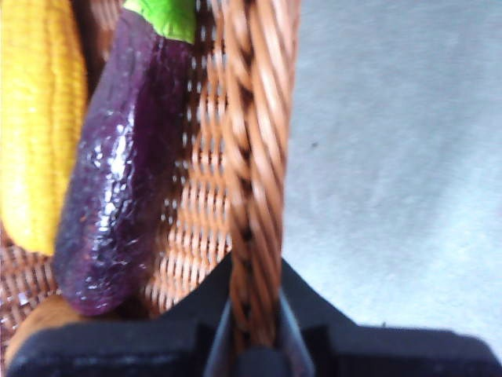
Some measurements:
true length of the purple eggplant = 5.1 in
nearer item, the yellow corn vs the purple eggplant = The purple eggplant
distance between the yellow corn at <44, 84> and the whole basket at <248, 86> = 5.6 in
